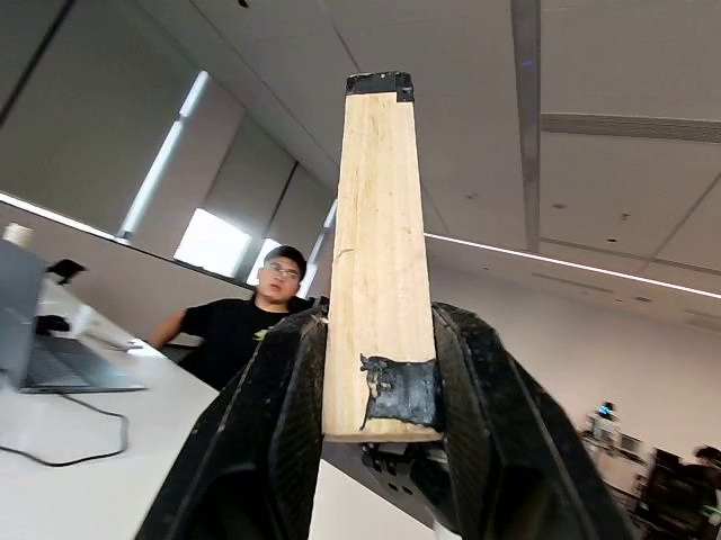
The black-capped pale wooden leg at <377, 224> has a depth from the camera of 4.4 inches.
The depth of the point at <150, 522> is 1.8 inches.
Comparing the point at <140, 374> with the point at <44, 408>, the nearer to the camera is the point at <44, 408>.
